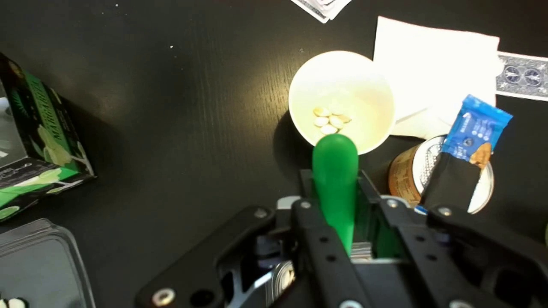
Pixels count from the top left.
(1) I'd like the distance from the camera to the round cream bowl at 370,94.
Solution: around 0.347 m
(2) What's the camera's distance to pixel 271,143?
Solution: around 0.373 m
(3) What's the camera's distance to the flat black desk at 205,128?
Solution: around 0.370 m
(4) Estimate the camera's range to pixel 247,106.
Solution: around 0.380 m
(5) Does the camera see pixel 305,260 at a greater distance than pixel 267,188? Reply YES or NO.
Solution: NO
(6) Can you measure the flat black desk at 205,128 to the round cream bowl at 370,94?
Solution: around 0.193 m
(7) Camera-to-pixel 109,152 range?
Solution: around 0.357 m
